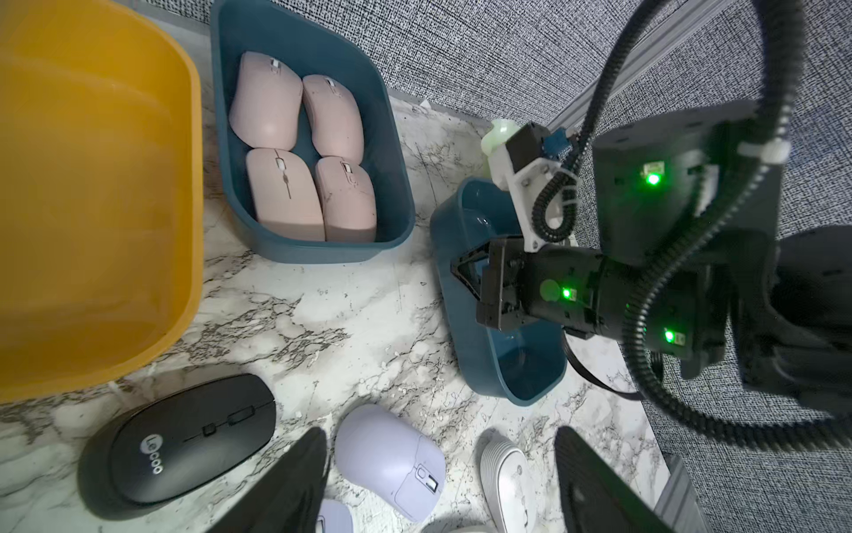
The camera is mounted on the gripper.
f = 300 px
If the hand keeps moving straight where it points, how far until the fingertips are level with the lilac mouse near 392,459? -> approximately 3.4 inches
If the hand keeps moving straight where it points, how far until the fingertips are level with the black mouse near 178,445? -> approximately 2.0 inches
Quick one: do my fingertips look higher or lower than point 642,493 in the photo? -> higher
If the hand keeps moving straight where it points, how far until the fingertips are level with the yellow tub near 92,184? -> approximately 5.9 inches
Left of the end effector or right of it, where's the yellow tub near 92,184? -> left
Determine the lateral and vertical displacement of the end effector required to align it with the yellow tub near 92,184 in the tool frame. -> left by 9.5 inches, up by 1.8 inches
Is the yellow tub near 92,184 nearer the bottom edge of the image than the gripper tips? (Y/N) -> N
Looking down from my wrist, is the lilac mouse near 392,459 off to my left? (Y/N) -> Y
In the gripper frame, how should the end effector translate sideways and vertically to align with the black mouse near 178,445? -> left by 5.9 inches, down by 3.0 inches
